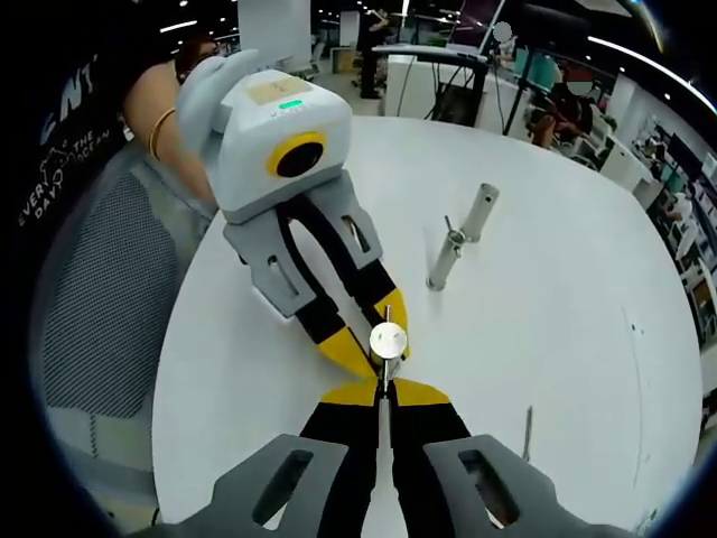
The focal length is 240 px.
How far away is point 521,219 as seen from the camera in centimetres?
26.7

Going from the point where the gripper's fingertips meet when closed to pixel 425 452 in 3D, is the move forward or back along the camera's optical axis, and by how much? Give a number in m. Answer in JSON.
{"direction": "back", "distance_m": 0.076}

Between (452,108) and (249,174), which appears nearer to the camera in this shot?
(249,174)

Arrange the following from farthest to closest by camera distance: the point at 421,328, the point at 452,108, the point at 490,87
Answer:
the point at 452,108
the point at 490,87
the point at 421,328

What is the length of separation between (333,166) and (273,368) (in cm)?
15.1

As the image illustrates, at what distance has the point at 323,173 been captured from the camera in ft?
0.395

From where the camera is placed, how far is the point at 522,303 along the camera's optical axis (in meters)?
0.199

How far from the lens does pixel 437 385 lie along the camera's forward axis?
0.161m

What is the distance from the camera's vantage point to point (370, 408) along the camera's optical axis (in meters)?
0.078

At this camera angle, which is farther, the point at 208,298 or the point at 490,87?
the point at 490,87

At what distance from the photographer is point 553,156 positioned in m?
0.419

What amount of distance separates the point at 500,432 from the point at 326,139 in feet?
0.730

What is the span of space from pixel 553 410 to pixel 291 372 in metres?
0.231

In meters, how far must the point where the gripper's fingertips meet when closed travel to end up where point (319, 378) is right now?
0.060

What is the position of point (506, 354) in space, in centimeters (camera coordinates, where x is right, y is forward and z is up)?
(11.5, 17.2, -7.0)

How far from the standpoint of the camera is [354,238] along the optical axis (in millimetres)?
143

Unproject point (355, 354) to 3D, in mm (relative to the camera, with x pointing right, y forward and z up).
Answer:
(-10, 131, -47)

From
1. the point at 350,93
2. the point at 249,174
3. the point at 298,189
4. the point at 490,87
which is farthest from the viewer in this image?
the point at 350,93

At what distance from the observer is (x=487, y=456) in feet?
0.141

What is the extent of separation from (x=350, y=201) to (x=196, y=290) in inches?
7.42

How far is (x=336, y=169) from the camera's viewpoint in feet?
0.414

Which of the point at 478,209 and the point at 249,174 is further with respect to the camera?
the point at 478,209

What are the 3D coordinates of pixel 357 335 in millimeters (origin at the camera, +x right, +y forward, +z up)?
(-12, 182, -49)

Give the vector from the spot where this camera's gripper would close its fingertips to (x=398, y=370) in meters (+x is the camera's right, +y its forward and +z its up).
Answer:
(0.015, 0.042, -0.011)

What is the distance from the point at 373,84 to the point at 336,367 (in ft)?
12.039

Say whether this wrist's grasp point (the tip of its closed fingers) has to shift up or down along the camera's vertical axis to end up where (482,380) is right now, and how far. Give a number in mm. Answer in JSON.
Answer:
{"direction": "down", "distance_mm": 24}

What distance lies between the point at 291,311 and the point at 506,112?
2.101 metres
